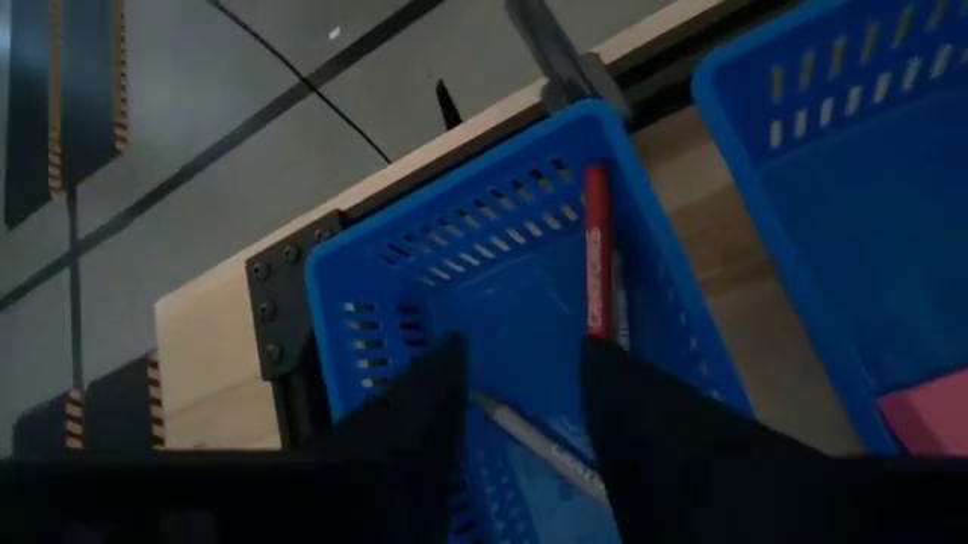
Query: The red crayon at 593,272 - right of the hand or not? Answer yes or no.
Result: yes
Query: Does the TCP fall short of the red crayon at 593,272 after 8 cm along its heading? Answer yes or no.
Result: no
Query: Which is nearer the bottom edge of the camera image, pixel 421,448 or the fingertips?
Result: pixel 421,448
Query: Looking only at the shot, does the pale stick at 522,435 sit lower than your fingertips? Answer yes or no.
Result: yes
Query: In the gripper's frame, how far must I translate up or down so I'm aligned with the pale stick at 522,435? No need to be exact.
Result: down by 6 cm
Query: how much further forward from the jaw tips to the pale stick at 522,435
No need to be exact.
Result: 5 cm
